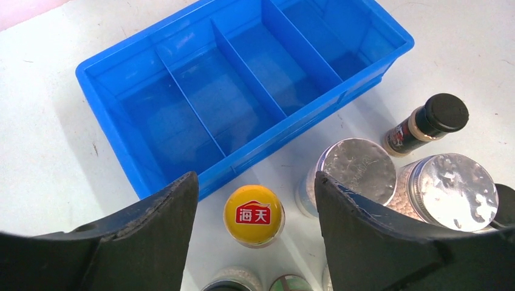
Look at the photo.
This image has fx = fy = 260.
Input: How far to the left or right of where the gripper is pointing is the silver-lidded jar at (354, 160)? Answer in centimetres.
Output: Close to 7.3 centimeters right.
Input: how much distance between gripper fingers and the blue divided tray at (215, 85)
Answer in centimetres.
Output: 25.7 centimeters in a straight line.
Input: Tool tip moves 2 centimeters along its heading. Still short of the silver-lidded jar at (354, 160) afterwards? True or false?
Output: true
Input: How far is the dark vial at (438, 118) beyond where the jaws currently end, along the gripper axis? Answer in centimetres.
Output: 9.6 centimeters along the approach axis.
